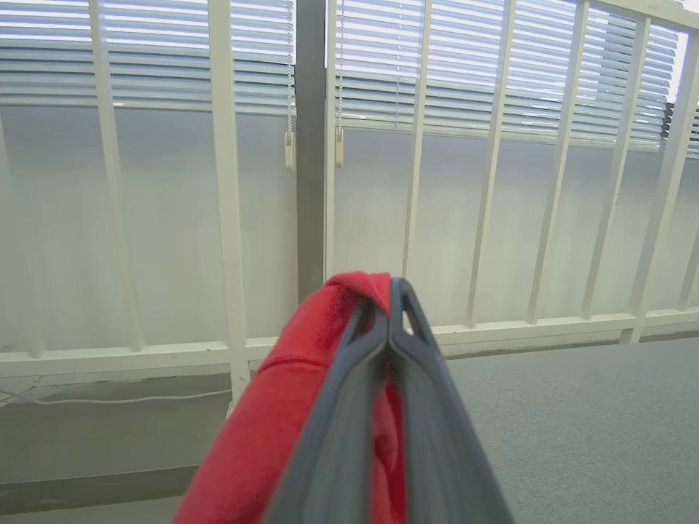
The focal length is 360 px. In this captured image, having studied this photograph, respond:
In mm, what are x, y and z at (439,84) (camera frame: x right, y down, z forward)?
(213, -423, 829)

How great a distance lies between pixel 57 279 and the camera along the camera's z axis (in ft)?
3.156

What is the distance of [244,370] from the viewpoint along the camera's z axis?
86.1cm

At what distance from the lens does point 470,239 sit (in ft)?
3.550

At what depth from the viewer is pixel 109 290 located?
989mm

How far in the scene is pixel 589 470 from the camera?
12.59 inches

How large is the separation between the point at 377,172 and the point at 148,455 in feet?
2.743

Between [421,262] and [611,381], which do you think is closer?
[611,381]

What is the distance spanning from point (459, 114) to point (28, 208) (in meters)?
1.087

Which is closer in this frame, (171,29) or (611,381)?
(611,381)

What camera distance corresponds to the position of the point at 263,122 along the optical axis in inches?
36.48

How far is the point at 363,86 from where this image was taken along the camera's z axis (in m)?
0.802

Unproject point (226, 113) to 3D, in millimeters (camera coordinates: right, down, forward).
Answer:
(-228, -275, 674)

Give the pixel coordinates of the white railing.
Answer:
(223, 218)

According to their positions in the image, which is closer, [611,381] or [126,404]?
[611,381]

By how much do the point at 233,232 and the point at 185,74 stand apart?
1.059ft

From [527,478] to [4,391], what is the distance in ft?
3.620

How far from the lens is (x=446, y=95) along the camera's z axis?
84.1 cm
